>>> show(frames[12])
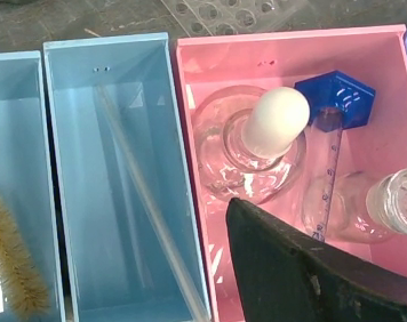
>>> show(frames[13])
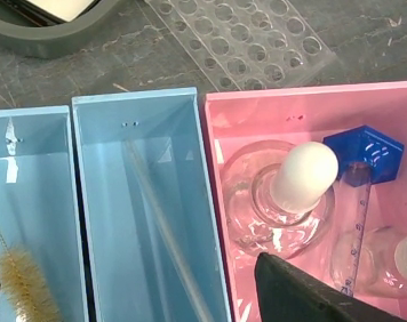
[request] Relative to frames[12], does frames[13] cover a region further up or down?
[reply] up
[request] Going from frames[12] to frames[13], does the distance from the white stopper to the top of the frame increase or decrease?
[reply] increase
